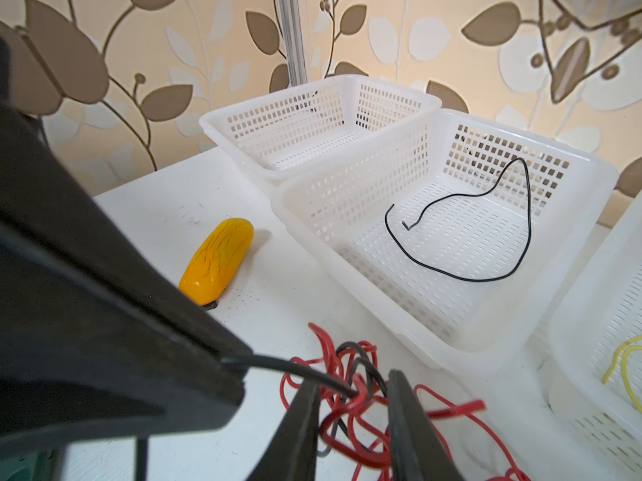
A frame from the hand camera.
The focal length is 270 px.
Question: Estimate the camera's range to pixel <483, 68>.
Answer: approximately 40.8 centimetres

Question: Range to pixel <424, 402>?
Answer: approximately 24.1 centimetres

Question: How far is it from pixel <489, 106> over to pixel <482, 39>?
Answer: approximately 9.7 centimetres

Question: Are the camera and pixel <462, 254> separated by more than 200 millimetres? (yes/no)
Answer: yes

